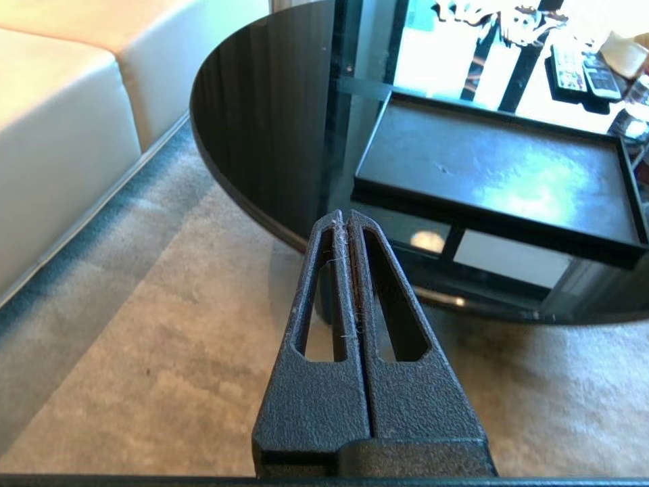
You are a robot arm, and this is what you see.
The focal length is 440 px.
The depth of point column 8, row 340 is 86.2 cm.
Straight-line distance, point column 209, row 43 to point column 583, row 203: 103.3 cm.
Out of point column 553, row 278 and point column 583, row 203, the one further from the camera is point column 583, row 203.
Point column 209, row 43 appears at a camera distance of 121.2 cm.
Point column 568, row 153 lies at roughly 65.8 cm from the camera.
